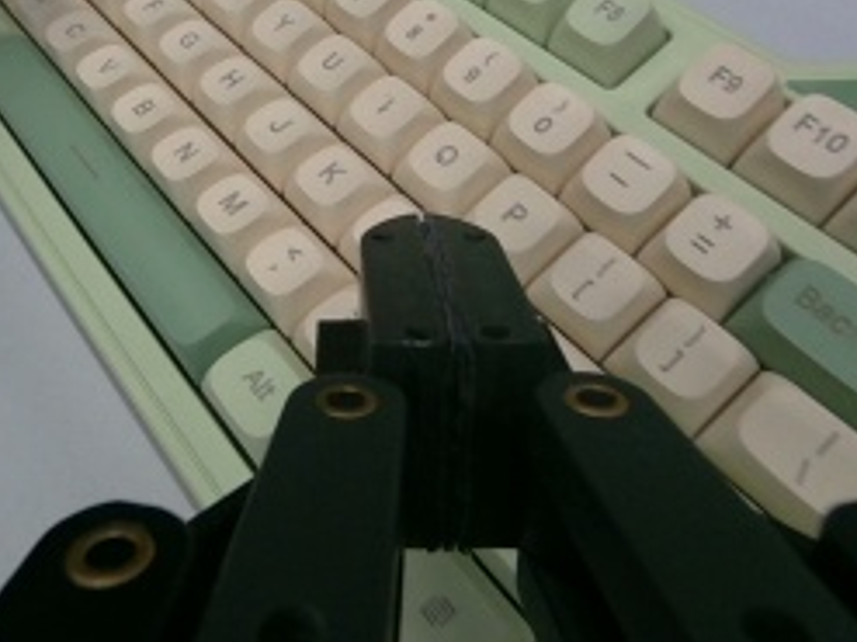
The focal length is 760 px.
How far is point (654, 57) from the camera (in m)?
0.157
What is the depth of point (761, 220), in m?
0.133
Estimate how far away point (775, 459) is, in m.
0.110
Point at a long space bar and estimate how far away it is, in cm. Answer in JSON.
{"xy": [202, 314], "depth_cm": 14.3}
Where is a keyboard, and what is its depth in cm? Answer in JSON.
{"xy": [258, 46], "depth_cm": 17.9}
